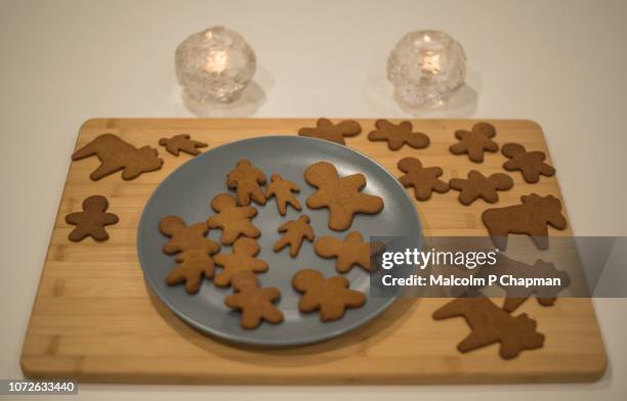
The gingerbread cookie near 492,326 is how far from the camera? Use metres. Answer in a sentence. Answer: The range from the camera to the gingerbread cookie near 492,326 is 0.83 m.
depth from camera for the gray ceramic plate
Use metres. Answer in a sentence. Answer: The gray ceramic plate is at a depth of 0.86 m.
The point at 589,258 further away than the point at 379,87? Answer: Nope.
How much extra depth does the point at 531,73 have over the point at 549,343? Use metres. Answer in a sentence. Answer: Measured from the camera, the point at 531,73 sits behind the point at 549,343 by 0.30 m.
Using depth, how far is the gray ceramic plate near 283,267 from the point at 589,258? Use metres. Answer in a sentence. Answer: The actual distance between the gray ceramic plate near 283,267 and the point at 589,258 is close to 0.29 m.
